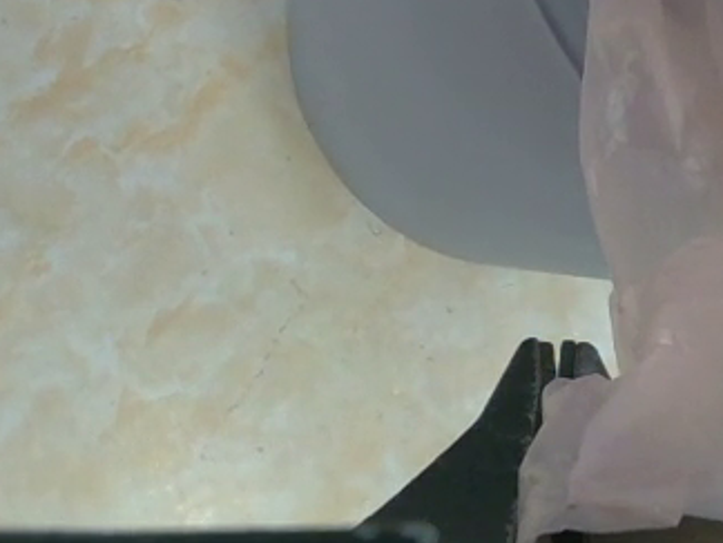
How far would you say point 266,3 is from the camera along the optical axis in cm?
39.6

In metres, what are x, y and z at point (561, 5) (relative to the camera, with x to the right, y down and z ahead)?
(0.029, -0.039, 0.136)

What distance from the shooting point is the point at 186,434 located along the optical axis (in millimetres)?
386

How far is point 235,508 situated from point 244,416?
3.5 cm

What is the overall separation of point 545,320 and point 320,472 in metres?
0.12

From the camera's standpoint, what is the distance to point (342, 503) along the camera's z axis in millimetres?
400

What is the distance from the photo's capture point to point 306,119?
0.39m

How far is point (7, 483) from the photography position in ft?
1.22

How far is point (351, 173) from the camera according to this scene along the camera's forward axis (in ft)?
1.25

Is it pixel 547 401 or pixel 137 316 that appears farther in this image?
pixel 137 316

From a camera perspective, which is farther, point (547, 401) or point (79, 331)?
point (79, 331)

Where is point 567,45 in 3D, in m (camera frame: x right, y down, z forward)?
(0.031, -0.033, 0.139)

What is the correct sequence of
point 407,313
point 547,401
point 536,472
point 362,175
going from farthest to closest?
point 407,313
point 362,175
point 547,401
point 536,472

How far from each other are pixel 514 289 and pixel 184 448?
147 millimetres

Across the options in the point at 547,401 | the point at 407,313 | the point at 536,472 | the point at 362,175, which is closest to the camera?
the point at 536,472

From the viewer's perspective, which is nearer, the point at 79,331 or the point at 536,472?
the point at 536,472

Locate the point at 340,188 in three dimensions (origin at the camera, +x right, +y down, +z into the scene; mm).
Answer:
(-7, -34, 402)

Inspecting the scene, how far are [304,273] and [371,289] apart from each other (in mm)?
28

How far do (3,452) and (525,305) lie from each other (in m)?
0.21

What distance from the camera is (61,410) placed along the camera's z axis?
0.38m

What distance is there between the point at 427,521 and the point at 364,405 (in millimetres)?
324

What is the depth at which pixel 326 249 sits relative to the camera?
40.0 cm

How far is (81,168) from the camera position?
14.93 inches
